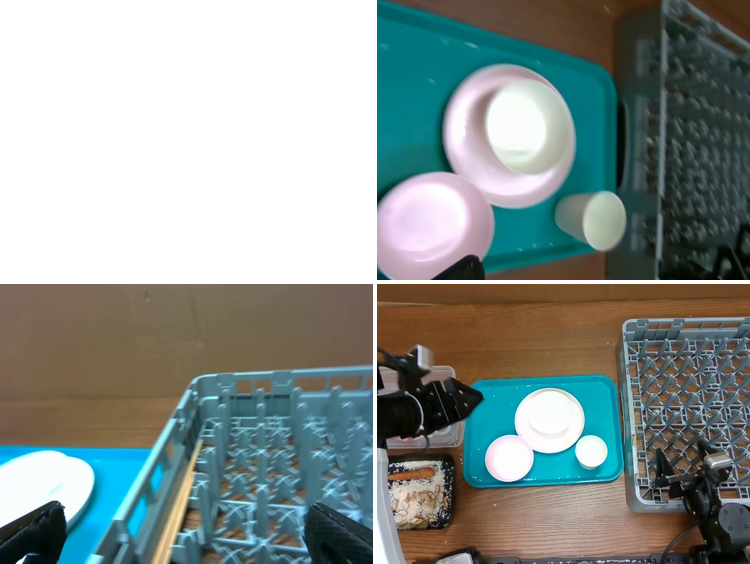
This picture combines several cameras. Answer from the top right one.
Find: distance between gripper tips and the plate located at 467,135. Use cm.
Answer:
~31.7 centimeters
